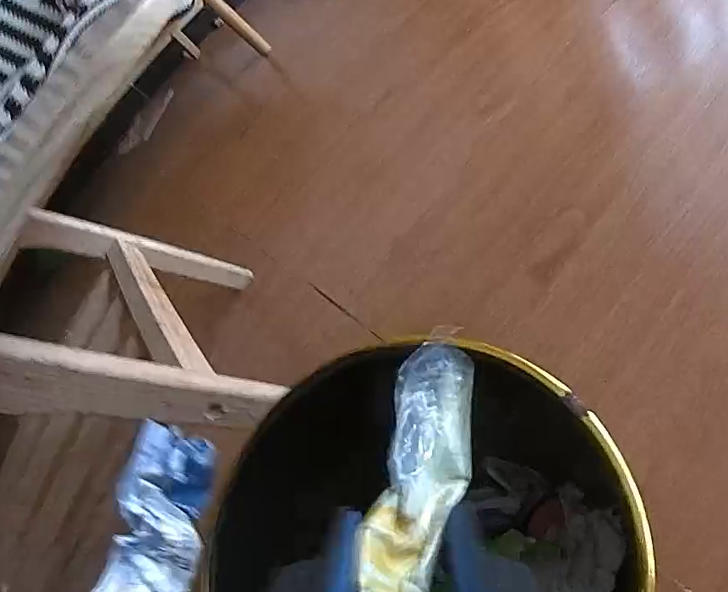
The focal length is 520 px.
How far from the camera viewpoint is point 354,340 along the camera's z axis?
24.71 inches

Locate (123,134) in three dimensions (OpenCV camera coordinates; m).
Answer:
(-0.889, -0.633, 1.732)

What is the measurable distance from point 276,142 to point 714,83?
76.5 centimetres

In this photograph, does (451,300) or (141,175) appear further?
(141,175)

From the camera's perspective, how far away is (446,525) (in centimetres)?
10.4

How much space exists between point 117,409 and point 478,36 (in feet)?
2.661

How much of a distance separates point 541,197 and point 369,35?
0.665 metres

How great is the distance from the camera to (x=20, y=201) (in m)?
0.195

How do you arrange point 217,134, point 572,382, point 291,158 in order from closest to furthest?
1. point 572,382
2. point 291,158
3. point 217,134

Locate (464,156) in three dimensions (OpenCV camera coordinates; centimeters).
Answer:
(13.2, -19.3, 68.3)

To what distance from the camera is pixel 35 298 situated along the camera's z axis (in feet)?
4.714

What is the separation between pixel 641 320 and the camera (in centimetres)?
45.6

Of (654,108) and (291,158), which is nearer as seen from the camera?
(654,108)

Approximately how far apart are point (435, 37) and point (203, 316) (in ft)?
2.138

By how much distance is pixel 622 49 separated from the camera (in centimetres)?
64.2

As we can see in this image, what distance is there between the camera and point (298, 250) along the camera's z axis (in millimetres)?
773

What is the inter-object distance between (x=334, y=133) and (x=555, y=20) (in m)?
0.428

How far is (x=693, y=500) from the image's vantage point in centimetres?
35.6

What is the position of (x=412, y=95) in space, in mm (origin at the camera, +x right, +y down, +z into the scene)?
(74, -340, 824)

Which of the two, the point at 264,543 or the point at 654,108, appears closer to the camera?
the point at 264,543

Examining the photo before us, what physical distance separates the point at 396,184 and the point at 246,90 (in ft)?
2.358

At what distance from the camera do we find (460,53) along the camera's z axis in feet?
2.692

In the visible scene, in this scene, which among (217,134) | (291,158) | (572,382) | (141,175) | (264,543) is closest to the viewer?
(264,543)
